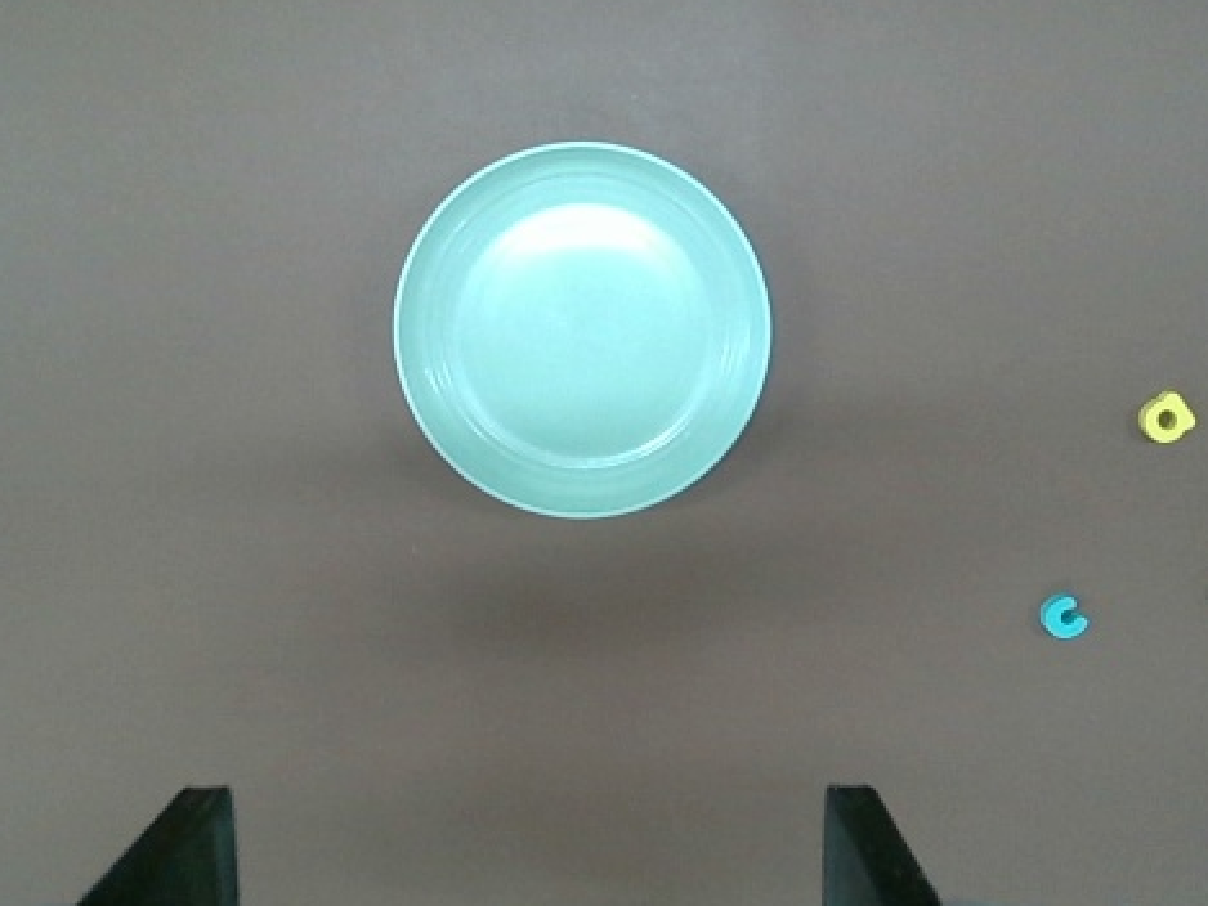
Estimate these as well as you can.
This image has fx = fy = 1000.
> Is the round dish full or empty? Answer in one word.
Empty
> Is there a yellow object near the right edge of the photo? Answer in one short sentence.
Yes, there is a small yellow object near the right edge.
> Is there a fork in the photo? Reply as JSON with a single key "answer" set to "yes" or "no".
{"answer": "no"}
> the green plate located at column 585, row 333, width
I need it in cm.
19.8 cm
